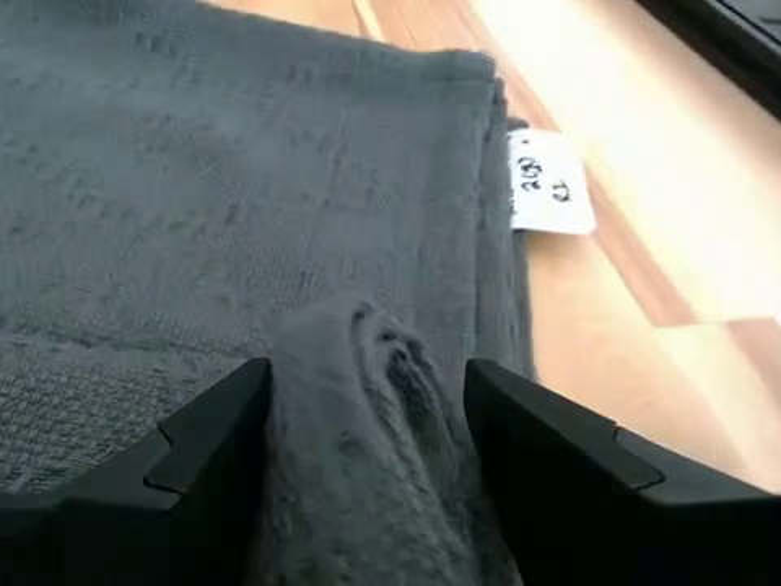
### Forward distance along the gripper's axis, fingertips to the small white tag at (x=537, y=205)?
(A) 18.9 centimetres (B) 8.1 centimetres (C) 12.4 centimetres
B

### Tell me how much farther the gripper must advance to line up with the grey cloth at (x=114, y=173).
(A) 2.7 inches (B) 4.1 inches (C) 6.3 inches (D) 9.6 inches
A

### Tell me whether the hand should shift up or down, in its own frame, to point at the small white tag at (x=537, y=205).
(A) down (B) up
B

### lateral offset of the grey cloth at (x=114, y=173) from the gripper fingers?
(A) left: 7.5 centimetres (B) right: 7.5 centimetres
A

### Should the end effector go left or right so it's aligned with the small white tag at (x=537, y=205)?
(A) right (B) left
A

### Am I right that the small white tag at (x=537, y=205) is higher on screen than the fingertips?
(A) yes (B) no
A

